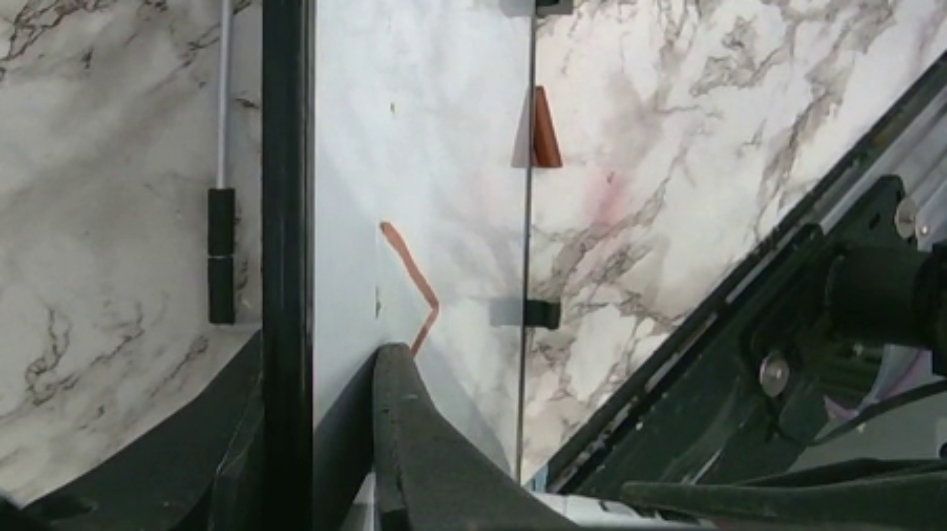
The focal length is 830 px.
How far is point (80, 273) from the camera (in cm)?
30.2
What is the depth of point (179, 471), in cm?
8.7
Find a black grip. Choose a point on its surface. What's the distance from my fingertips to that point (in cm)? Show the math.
Where the fingertips would meet: pixel (321, 363), depth ~ 14.9 cm
Black grip: pixel (221, 213), depth ~ 32.0 cm
Forward = object depth - fingertip depth = 32.0 - 14.9 = 17.1 cm
Right of the fingertips ~ -4.6 cm
Down from the fingertips ~ -3.7 cm
Distance = sqrt(forward**2 + right**2 + down**2) = sqrt(17.1**2 + (-4.6)**2 + (-3.7)**2) = 18.1 cm
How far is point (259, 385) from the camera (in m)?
0.12
